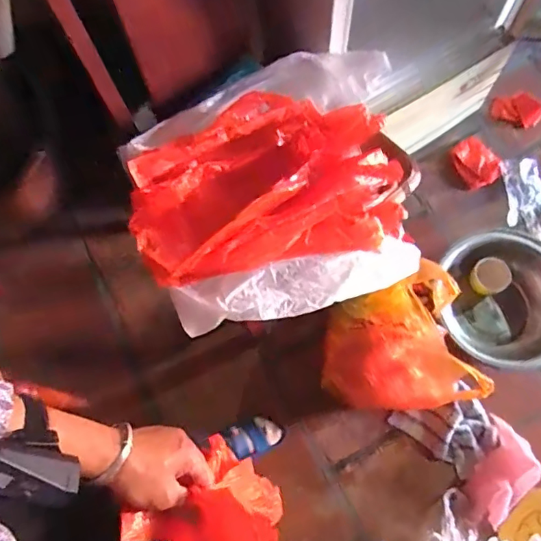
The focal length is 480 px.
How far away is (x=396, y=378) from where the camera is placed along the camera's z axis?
104.5 cm

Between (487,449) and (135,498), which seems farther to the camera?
(487,449)

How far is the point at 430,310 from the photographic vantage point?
1152 mm

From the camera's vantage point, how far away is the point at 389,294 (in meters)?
1.155

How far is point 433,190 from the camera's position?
4.672ft

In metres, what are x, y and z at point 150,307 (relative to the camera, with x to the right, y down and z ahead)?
(-0.345, 0.105, 1.377)

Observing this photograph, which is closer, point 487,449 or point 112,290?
point 487,449

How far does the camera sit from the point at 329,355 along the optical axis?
3.855 ft

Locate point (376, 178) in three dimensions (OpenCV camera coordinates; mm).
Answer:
(190, -165, 847)

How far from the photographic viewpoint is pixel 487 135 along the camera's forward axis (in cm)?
146.2

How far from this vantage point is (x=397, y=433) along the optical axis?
45.79 inches

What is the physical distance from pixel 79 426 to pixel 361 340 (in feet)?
2.584

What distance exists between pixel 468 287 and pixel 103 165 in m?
1.013

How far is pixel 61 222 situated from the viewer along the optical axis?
131.3 cm

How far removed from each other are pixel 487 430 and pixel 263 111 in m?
0.882

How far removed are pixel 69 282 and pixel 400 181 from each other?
95.8 cm

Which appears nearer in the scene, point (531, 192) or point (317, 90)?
point (317, 90)

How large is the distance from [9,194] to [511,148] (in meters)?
1.431

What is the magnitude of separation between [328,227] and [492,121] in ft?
3.357

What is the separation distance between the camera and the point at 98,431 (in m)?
0.426

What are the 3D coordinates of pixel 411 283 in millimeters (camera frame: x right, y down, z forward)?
(334, 31, 1113)

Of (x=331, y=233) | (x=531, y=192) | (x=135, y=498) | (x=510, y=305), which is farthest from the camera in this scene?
(x=531, y=192)

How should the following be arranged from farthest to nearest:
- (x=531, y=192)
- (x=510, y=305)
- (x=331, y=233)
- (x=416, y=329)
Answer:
(x=531, y=192), (x=510, y=305), (x=416, y=329), (x=331, y=233)
